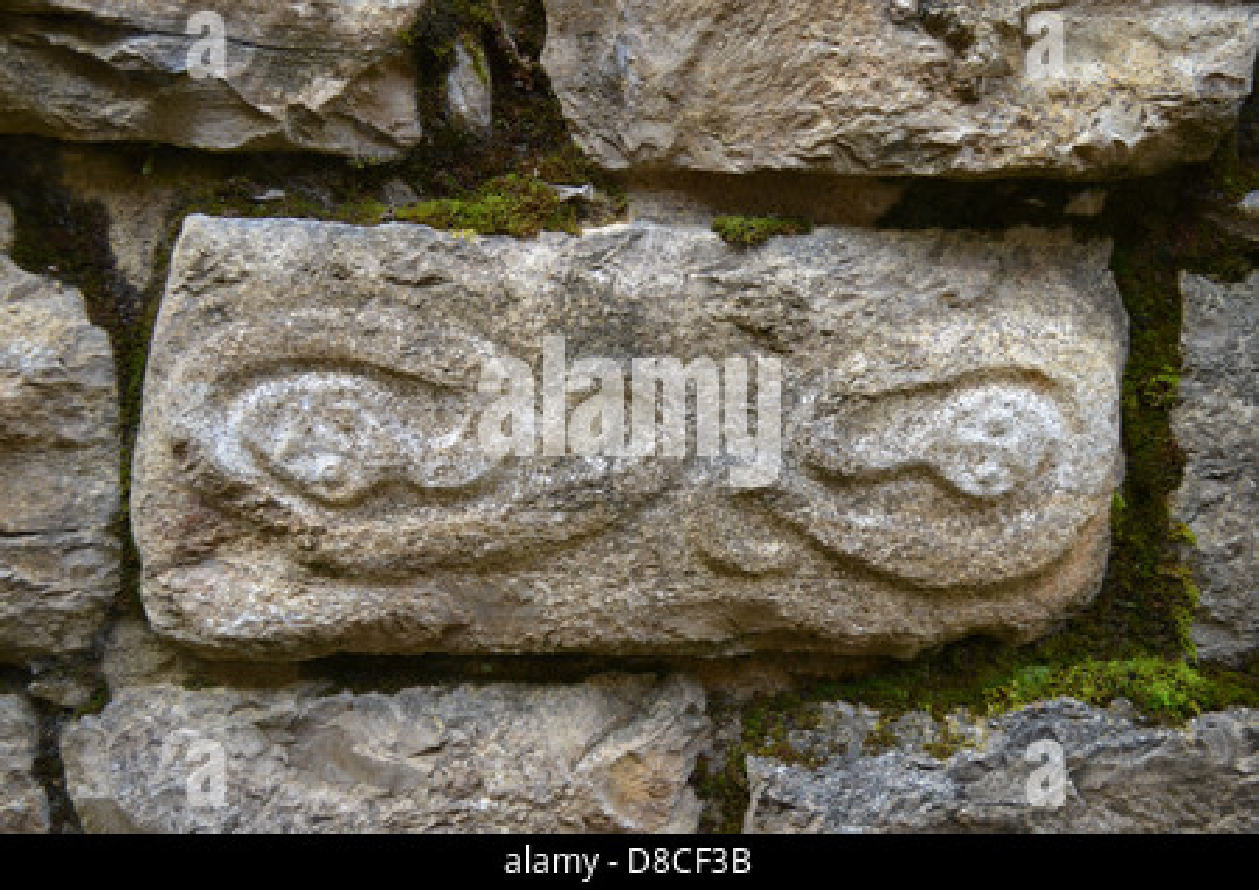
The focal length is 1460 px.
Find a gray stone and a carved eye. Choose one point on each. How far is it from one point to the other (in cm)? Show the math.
Gray stone: pixel (586, 527), depth: about 66.8 cm
Carved eye: pixel (353, 435), depth: about 65.9 cm
Difference in the image plane: about 11.3 cm
Depth difference = 66.8 - 65.9 = 0.9 cm
Distance = sqrt(difference in the image plane^2 + depth difference^2) = sqrt(11.3^2 + 0.9^2) = 11.3 cm
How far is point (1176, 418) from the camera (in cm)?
70.1
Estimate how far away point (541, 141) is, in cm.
70.2
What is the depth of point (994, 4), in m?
0.645
